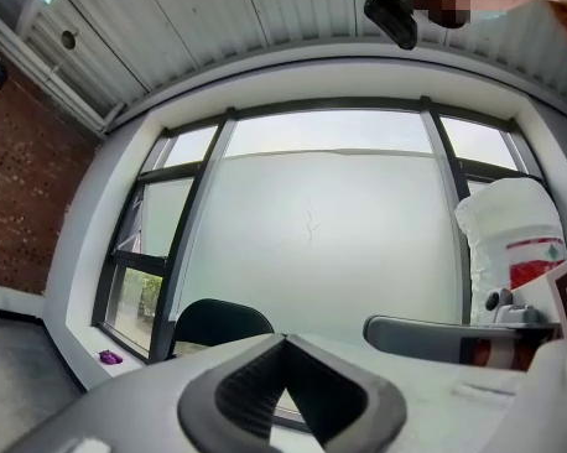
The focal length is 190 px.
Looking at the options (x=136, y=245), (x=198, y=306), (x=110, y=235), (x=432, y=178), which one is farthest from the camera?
(x=136, y=245)

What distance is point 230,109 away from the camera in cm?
155.2

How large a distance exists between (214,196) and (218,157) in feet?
1.125

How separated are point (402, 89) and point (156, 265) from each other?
2.197 m

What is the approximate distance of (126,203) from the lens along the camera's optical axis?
1.475 meters

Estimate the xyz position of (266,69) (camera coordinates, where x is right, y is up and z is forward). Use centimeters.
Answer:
(-12.8, 123.0, 125.0)

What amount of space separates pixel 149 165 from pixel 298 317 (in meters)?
1.986

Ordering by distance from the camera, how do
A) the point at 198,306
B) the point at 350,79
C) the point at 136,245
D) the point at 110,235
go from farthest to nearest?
the point at 136,245 > the point at 110,235 > the point at 350,79 > the point at 198,306

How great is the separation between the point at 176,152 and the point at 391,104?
2.045 metres

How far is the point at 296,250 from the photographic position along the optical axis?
99.8 cm

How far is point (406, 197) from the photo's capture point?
3.127ft

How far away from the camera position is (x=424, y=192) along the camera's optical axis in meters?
0.937

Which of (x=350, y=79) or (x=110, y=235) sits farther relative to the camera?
(x=110, y=235)

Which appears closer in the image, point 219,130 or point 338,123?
point 338,123

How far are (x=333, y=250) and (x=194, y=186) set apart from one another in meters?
1.024

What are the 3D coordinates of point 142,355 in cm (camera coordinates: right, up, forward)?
(-93.9, -83.8, 89.5)

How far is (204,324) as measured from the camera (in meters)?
0.626

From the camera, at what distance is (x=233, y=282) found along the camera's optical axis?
1.020m

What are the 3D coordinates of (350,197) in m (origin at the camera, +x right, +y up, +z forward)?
(0.384, 0.170, 1.036)

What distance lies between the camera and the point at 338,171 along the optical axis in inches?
44.25

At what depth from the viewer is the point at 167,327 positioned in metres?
0.936

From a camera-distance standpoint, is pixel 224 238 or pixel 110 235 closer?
pixel 224 238

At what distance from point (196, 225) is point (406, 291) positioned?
4.303 feet
